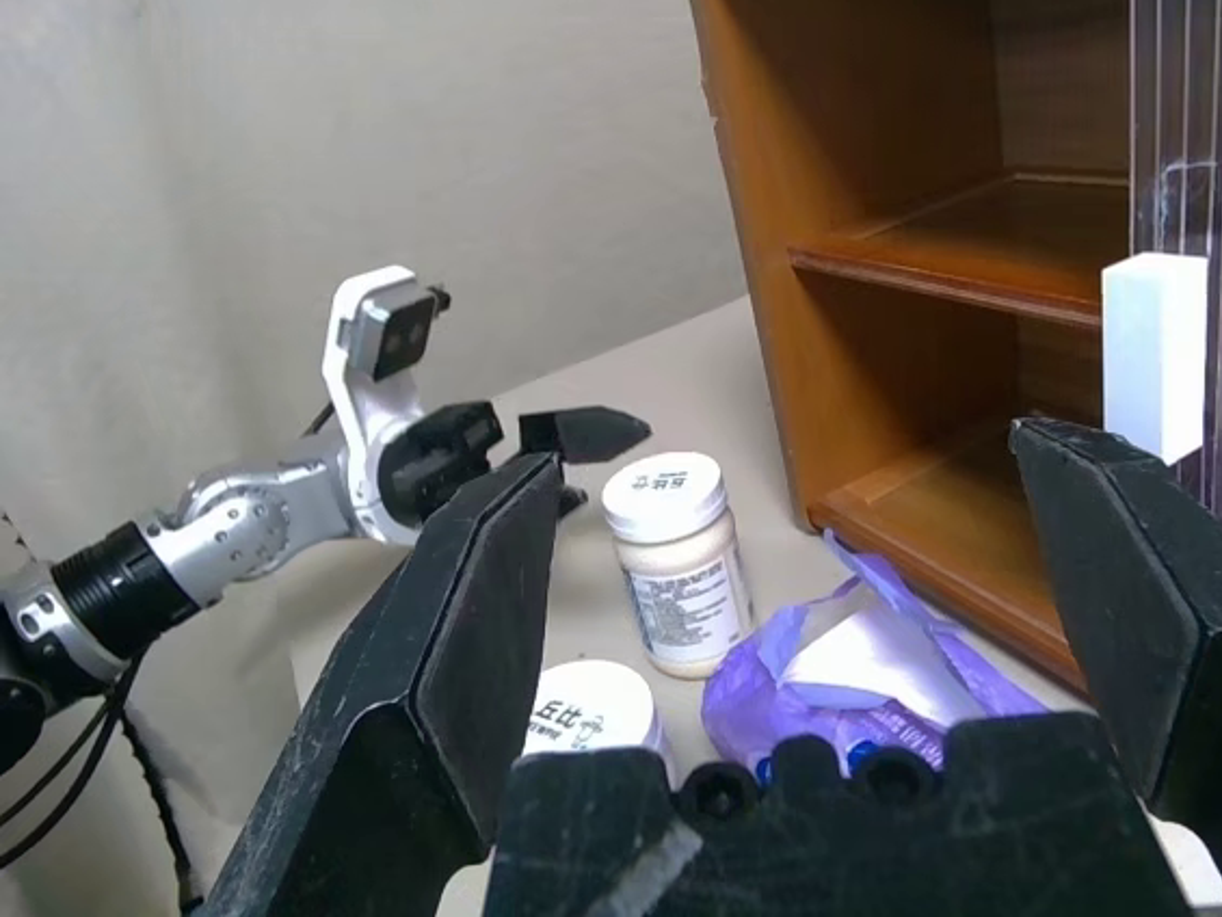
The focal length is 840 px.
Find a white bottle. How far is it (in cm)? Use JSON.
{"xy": [671, 517], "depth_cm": 37.6}
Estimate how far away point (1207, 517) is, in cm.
7.8
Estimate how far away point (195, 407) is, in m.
0.826
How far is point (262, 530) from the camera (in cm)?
38.8
